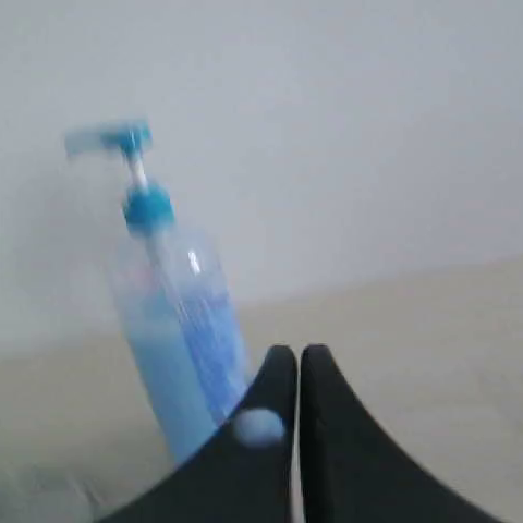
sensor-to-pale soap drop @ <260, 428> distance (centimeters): 8.1
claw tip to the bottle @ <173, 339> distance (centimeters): 29.2
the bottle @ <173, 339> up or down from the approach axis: down
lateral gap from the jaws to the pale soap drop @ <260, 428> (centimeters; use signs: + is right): -0.7
